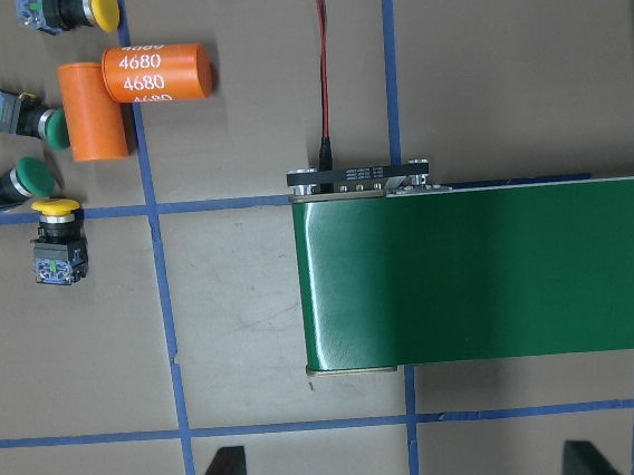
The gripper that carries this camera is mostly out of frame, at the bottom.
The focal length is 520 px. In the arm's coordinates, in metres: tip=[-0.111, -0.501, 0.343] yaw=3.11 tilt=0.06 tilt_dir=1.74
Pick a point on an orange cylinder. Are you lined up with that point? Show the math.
Orange cylinder: pixel (152, 73)
Spot straight below the gripper: (372, 278)
Offset right in the picture ~ -0.185 m
Offset up in the picture ~ 0.177 m
Picture right, in the arm's axes = (cos(yaw), sin(yaw)) = (cos(3.11), sin(3.11)) = (-1.000, 0.032)
Picture up, in the arm's axes = (-sin(yaw), cos(yaw)) = (-0.032, -1.000)
Move = offset right * picture right + offset up * picture up = -0.185 * (-1.000, 0.032) + 0.177 * (-0.032, -1.000) = (0.179, -0.183) m
Target = tip + move = (-0.111, -0.501) + (0.179, -0.183) = (0.068, -0.684) m
Distance to move = sqrt(0.179**2 + (-0.183)**2) = 0.256 m
Lined up (within 0.02 m)? 0.256 >= 0.02, so no
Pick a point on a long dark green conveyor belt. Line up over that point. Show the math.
Long dark green conveyor belt: pixel (592, 264)
Spot straight below the gripper: (372, 278)
Offset right in the picture ~ 0.188 m
Offset up in the picture ~ 0.008 m
Picture right, in the arm's axes = (cos(yaw), sin(yaw)) = (cos(3.11), sin(3.11)) = (-1.000, 0.032)
Picture up, in the arm's axes = (-sin(yaw), cos(yaw)) = (-0.032, -1.000)
Move = offset right * picture right + offset up * picture up = 0.188 * (-1.000, 0.032) + 0.008 * (-0.032, -1.000) = (-0.188, -0.002) m
Target = tip + move = (-0.111, -0.501) + (-0.188, -0.002) = (-0.299, -0.503) m
Distance to move = sqrt((-0.188)**2 + (-0.002)**2) = 0.188 m
Lined up before the move (within 0.02 m)? 0.188 >= 0.02, so no
